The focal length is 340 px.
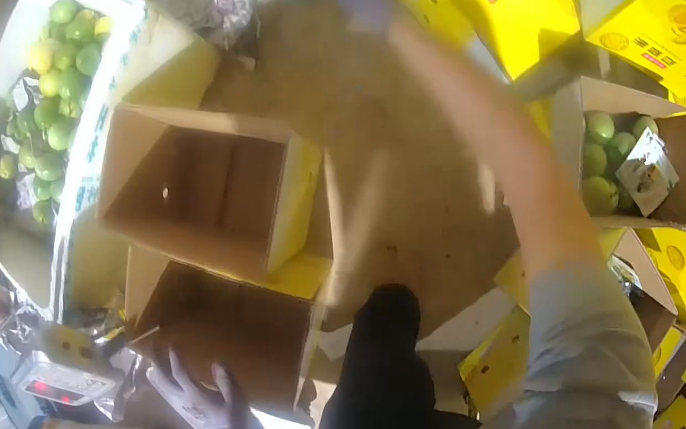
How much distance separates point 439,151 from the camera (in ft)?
2.055

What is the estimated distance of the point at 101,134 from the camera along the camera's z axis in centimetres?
38.0

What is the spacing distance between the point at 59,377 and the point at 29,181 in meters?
0.414

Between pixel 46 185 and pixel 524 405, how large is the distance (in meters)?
0.754

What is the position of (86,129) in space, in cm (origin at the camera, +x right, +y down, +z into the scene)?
(-35.5, -10.9, 36.0)

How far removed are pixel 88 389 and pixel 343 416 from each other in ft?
1.294

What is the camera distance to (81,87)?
0.435 m

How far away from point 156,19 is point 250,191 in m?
0.376

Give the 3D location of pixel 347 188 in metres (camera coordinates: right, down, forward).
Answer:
(0.009, -0.048, 0.630)

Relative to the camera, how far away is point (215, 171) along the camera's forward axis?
0.632 meters

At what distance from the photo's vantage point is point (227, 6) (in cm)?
57.3

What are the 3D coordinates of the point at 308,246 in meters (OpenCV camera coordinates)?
(-0.064, 0.060, 0.635)

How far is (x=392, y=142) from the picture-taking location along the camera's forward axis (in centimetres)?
62.3

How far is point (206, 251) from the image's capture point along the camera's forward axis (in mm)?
662

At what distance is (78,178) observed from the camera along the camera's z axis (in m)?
0.371

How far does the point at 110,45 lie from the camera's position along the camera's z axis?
1.112 ft
